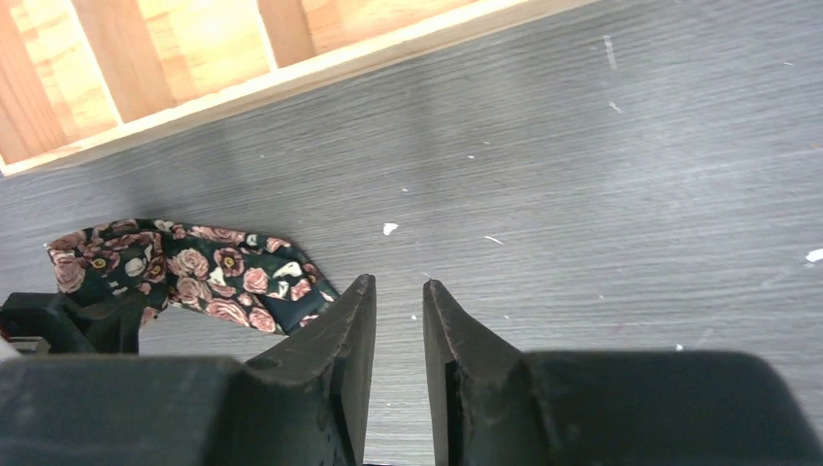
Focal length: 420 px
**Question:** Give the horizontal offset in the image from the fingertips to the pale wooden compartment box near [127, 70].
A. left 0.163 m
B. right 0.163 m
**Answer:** A.

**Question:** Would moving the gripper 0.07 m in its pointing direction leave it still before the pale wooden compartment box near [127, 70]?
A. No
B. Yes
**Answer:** B.

